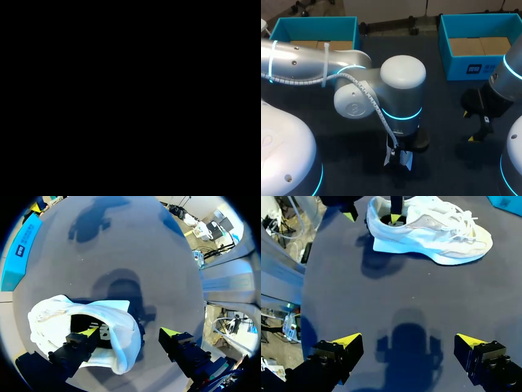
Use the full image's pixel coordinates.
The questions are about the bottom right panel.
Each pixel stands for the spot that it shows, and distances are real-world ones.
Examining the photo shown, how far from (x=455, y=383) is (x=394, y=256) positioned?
0.325m

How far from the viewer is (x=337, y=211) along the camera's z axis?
1.185ft

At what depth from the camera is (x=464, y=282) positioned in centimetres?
25.2

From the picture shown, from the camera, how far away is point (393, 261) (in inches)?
11.27

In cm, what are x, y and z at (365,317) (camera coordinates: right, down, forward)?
(-5.6, 5.0, 27.0)

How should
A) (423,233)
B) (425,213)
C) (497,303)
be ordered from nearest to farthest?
(425,213), (423,233), (497,303)

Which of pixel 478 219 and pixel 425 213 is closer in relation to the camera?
pixel 425 213

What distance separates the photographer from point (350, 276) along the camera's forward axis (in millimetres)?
295

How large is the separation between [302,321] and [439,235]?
0.394 m

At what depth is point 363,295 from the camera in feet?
0.920

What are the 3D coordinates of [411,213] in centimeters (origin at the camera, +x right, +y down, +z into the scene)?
(3.2, -14.8, 20.2)

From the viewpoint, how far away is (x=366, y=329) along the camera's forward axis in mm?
265

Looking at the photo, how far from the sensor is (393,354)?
0.807ft

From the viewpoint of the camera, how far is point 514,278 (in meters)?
0.228

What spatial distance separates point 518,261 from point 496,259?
99mm

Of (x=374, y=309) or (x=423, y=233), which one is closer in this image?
(x=423, y=233)

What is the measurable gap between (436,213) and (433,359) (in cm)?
28.8
